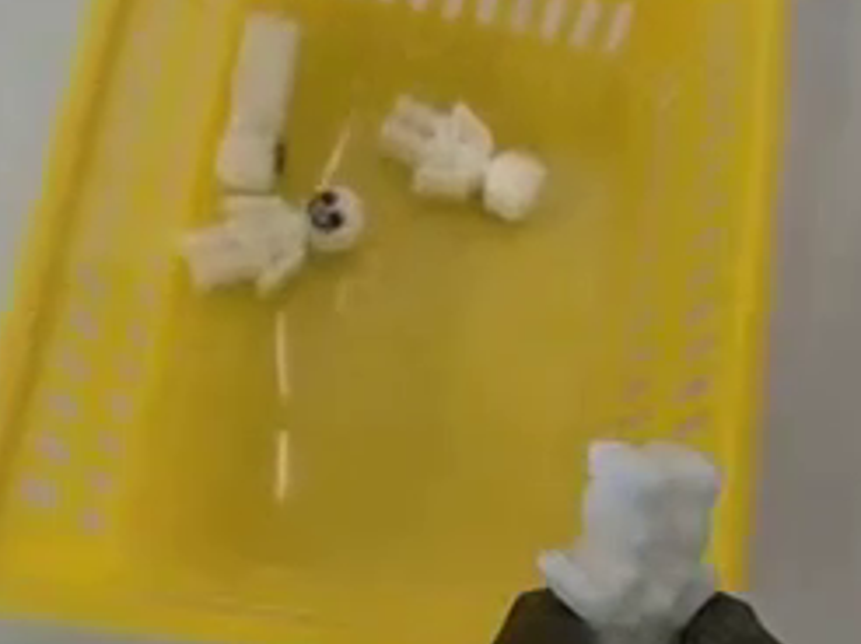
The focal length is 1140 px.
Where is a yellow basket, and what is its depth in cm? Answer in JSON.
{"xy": [414, 225], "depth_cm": 23.3}
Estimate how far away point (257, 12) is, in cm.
23.2
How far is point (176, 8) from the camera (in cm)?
20.3
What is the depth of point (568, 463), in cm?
22.7
